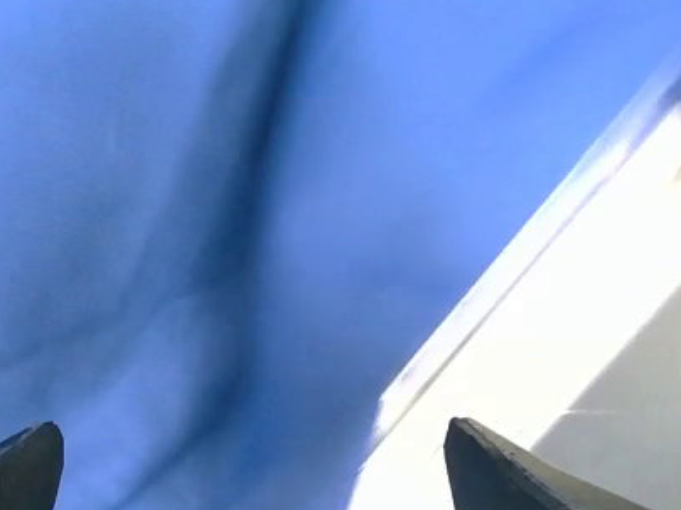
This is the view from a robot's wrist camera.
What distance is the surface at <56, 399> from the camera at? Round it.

8in

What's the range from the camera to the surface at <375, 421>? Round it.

10in

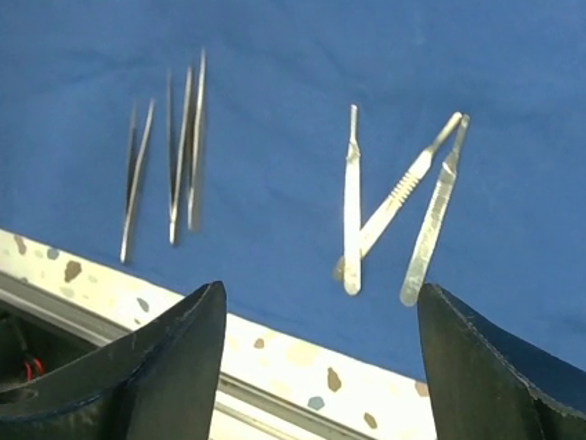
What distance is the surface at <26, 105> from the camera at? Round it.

18in

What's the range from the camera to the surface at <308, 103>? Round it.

14in

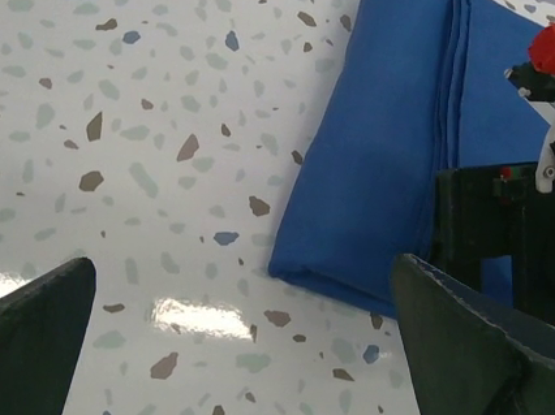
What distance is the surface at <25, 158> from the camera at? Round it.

14in

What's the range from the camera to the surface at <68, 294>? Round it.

5in

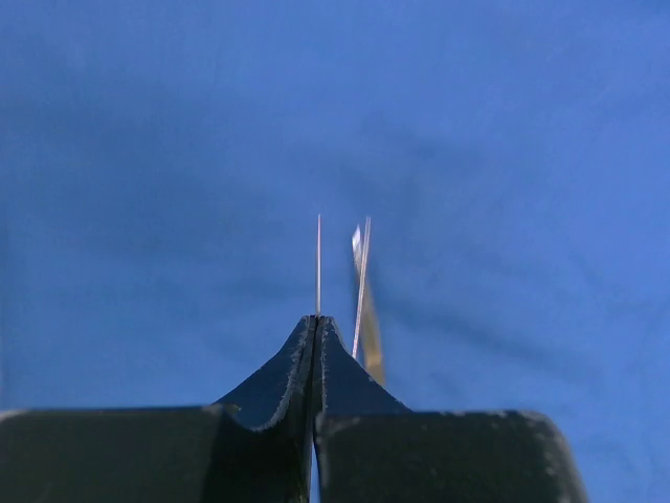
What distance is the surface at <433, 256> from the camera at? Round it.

9in

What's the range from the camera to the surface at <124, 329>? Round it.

8in

